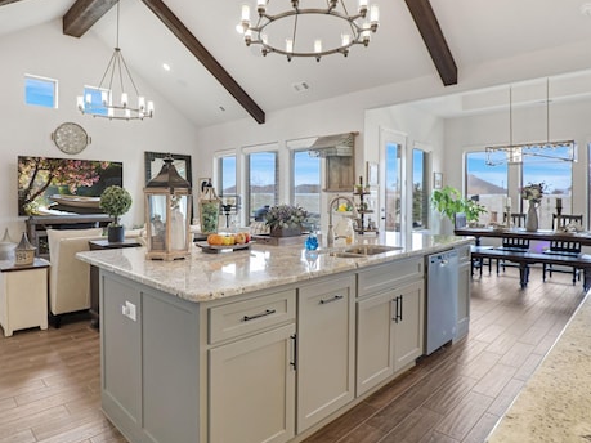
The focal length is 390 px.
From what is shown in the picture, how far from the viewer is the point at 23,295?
362 cm

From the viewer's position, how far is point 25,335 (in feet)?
11.8

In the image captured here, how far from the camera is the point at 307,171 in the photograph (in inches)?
300

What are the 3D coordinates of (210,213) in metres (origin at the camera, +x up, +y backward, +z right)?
(0.07, -2.97, -0.66)

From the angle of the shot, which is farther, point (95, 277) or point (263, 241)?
point (95, 277)

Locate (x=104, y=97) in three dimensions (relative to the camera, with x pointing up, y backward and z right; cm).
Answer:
(182, -548, -280)

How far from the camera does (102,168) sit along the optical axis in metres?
7.82

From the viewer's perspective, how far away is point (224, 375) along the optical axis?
170 cm

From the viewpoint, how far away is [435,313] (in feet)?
10.8

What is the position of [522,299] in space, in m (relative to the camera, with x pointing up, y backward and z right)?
(-1.00, -5.35, 2.92)

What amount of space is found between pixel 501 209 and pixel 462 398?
6.64 metres

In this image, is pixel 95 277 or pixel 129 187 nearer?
pixel 95 277

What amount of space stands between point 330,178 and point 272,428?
551 cm

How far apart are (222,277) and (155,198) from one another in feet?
2.45

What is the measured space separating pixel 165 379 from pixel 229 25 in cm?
555

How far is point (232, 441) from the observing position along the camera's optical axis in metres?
1.77

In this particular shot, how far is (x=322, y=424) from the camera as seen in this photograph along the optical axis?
7.58 feet

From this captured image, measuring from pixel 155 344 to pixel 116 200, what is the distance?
245cm

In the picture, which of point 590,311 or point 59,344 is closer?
point 590,311

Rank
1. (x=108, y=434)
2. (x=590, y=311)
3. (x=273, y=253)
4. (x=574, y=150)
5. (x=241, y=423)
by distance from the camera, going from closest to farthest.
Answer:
(x=590, y=311) → (x=241, y=423) → (x=108, y=434) → (x=273, y=253) → (x=574, y=150)

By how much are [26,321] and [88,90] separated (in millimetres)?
5729

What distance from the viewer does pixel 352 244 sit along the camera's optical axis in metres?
3.19

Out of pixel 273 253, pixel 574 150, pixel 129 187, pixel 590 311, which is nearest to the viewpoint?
pixel 590 311
